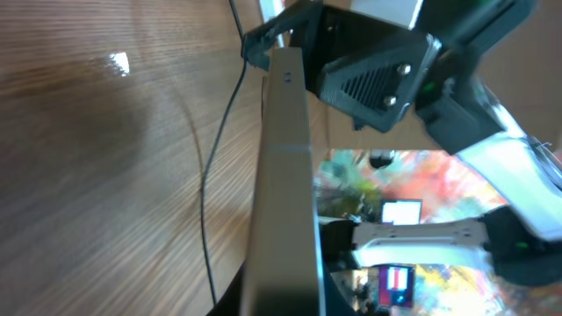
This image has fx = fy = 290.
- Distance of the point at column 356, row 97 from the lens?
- 168mm
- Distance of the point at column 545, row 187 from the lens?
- 296mm
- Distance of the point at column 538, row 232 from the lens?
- 333mm
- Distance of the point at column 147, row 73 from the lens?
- 249mm
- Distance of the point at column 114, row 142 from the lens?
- 225mm
